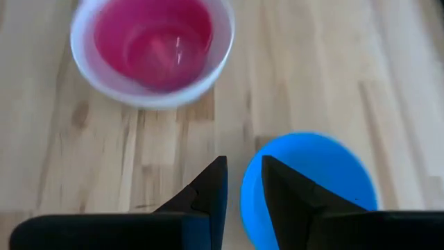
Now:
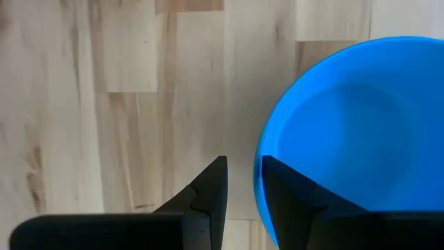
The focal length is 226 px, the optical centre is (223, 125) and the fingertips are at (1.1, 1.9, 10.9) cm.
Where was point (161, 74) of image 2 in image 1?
[177, 154]
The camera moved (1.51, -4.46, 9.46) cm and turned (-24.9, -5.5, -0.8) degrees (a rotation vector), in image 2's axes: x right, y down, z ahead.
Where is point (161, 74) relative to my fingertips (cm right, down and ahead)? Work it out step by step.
Match in image 1: (177, 154)
Lens distortion: small
Corrected for the turn = (177, 154) rotated by (24.9, 5.5, 0.8) degrees = (198, 53)
Parallax in x = 198 - 161 = 37 px
Pixels from centre = 198 - 223 = -25 px
Depth = (focal length · move right - pixels from centre · move ahead) / parallax = (226 · 1.51 - (-25) · 9.46) / 37 = (341.26 - (-236.5)) / 37 = 577.76 / 37 = 15.6 cm
Right of the camera = (x - centre x) · depth / focal length = (161 - 223) · 15.6 / 226 = -4.3 cm
Down from the camera = (y - centre y) · depth / focal length = (74 - 125) · 15.6 / 226 = -3.5 cm
Offset = (right, down, depth) - fingertips = (-4.3, -3.5, 15.6) - (1.1, 1.9, 10.9) = (-5.4, -5.4, 4.7) cm
Between the fingers? no
